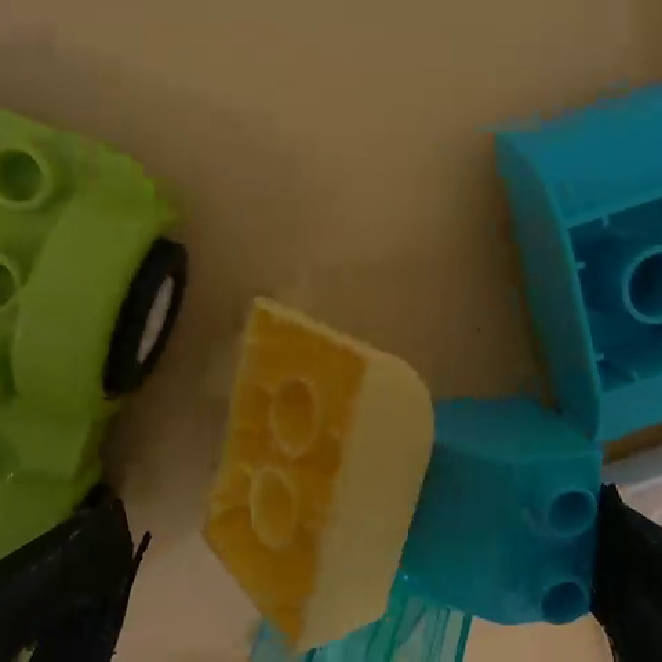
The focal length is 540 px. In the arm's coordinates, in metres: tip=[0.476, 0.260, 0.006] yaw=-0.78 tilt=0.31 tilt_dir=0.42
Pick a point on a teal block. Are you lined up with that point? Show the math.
Teal block: at (504, 517)
Spot straight below the gripper: (356, 531)
Gap right in the image ≈ 0.024 m
Gap up in the image ≈ 0.004 m
Image right, in the arm's axes = (cos(yaw), sin(yaw)) = (cos(-0.78), sin(-0.78)) = (0.711, -0.703)
Image up, in the arm's axes = (-sin(yaw), cos(yaw)) = (0.703, 0.711)
Move = gap right × image right + gap up × image up = 0.024 × (0.711, -0.703) + 0.004 × (0.703, 0.711) = (0.020, -0.014) m
Goal = tip + move = (0.476, 0.260) + (0.020, -0.014) = (0.496, 0.246) m
Distance to move = √(0.020² + (-0.014)²) = 0.024 m
Lined up (within 0.02 m)? 0.024 ≥ 0.02, so no
